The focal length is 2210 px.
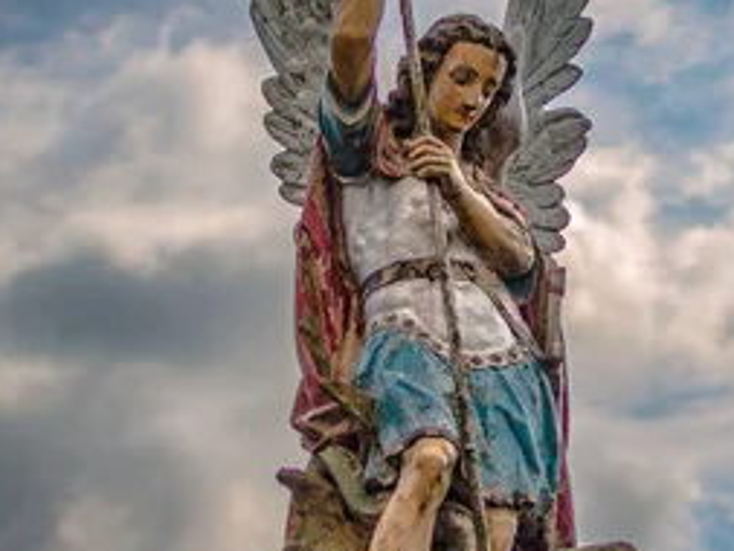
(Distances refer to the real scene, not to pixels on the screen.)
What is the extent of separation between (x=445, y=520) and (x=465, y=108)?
1.65 meters

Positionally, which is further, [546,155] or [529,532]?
[546,155]

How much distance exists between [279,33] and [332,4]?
9.4 inches

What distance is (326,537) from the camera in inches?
292

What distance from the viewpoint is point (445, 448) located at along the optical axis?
7.13m

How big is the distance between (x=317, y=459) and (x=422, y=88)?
4.54 ft

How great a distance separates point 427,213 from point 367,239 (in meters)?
0.24

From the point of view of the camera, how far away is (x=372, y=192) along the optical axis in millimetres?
7897

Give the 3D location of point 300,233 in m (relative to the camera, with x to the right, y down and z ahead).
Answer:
(-0.24, -0.15, 8.01)

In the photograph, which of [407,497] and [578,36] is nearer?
[407,497]

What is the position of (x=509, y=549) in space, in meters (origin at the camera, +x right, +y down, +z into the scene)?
(0.47, 0.90, 7.27)

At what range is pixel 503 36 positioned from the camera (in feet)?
26.9

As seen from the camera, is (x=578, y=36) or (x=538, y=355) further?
(x=578, y=36)

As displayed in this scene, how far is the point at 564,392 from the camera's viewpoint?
806 cm

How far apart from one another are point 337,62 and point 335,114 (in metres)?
0.20

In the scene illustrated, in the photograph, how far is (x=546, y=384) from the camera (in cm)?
775

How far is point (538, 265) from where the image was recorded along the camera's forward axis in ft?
26.6

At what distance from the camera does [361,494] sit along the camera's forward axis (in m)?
7.38

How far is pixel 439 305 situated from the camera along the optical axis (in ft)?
24.9

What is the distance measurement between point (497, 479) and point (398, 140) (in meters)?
1.40

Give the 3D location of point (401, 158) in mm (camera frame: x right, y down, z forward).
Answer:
(124, -418, 7898)
